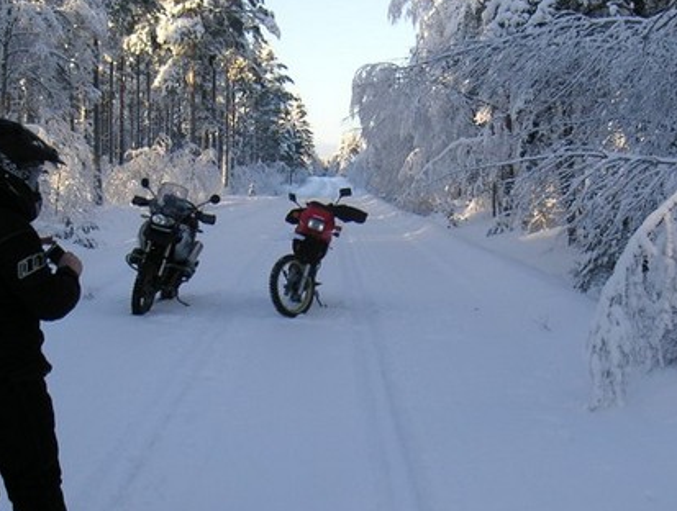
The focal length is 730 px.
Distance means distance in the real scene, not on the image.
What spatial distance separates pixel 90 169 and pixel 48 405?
12637mm

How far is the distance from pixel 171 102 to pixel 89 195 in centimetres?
3381

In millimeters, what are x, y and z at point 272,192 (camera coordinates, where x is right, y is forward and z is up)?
(-5532, 62250, 5292)

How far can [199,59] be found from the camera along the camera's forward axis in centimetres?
3262

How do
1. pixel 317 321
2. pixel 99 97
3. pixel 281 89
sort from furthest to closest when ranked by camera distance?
1. pixel 281 89
2. pixel 99 97
3. pixel 317 321

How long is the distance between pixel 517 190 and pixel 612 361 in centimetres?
213

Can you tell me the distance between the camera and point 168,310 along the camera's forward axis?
8384mm

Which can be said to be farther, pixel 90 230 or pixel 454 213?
pixel 454 213

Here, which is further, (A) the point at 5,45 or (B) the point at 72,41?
(B) the point at 72,41

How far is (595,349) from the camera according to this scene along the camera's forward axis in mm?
4360

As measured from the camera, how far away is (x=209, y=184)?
102ft

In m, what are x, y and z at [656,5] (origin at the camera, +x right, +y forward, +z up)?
(4.86, 11.26, 3.80)

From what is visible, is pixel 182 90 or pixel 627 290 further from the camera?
pixel 182 90

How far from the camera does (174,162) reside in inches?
1142

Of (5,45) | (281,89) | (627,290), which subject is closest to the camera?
(627,290)

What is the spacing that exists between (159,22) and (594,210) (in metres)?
28.0

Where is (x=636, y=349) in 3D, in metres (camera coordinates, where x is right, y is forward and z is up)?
(1.75, 4.22, -0.55)

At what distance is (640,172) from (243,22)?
30.7 m

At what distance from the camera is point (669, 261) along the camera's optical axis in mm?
3915

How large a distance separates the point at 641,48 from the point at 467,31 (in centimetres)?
926

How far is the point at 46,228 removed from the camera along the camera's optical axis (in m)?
11.7

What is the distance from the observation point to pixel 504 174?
30.4ft

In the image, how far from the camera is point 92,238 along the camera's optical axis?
14.3 meters
